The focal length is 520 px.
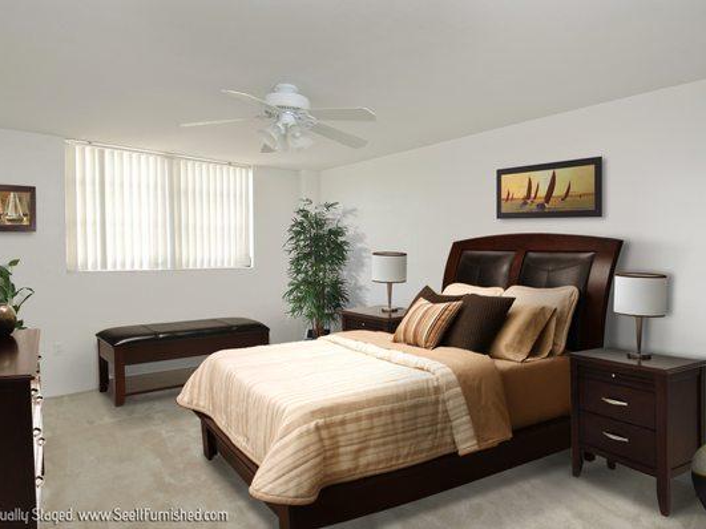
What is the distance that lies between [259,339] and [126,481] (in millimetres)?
2275

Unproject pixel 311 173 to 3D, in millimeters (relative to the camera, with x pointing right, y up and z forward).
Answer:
(-532, 1184, 6839)

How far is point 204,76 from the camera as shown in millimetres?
3069

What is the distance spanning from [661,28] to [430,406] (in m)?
2.10

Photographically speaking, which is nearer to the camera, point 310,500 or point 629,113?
point 310,500

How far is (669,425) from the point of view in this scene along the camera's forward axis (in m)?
2.71

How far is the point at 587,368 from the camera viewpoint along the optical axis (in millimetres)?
3088

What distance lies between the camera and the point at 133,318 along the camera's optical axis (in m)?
5.55

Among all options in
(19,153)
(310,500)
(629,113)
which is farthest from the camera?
(19,153)

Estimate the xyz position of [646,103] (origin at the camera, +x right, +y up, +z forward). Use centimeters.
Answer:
(190, 104, 332)

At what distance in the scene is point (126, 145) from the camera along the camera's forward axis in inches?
209

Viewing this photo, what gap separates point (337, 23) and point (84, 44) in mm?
1277

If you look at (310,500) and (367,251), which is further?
(367,251)

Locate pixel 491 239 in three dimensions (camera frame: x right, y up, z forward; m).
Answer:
(1.15, 0.21, 4.33)

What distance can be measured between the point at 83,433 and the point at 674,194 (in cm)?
443

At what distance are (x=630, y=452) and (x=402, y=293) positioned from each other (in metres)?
2.90

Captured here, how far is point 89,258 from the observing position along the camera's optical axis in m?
5.35

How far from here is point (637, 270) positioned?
3421mm

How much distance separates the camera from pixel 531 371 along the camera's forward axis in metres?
3.18

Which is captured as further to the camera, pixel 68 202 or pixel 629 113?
pixel 68 202

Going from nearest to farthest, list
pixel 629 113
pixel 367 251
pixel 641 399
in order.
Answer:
pixel 641 399
pixel 629 113
pixel 367 251

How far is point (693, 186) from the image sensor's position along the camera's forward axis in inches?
122

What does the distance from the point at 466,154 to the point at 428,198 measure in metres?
0.61
